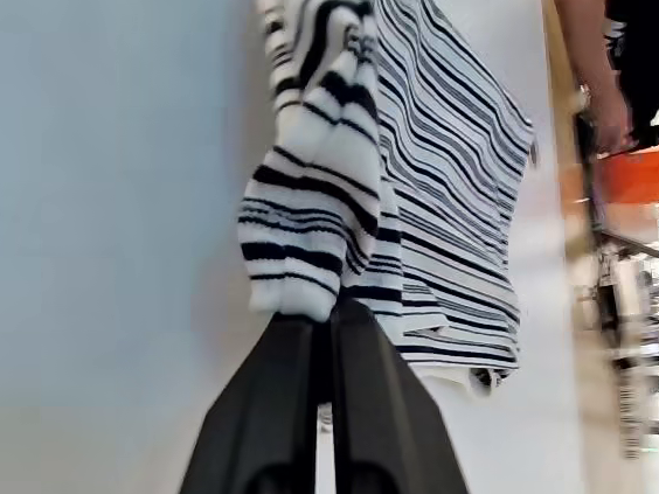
Give me the depth of the point at [84, 227].
1. 39.0 cm
2. 18.6 cm
3. 8.9 cm
3.
what is distance between the point at [507, 134] and the point at [115, 355]
1. 7.8 cm
2. 12.1 cm
3. 18.6 cm
4. 28.7 cm
4.
Compute the depth of the point at [333, 147] in camera coordinates.
1. 5.0 cm
2. 8.8 cm
2.
What is the distance between the camera and the point at [115, 355]?
1. 4.2 cm
2. 8.9 cm
2.
between the point at [60, 432] and the point at [507, 134] which is further from camera
1. the point at [60, 432]
2. the point at [507, 134]
2.
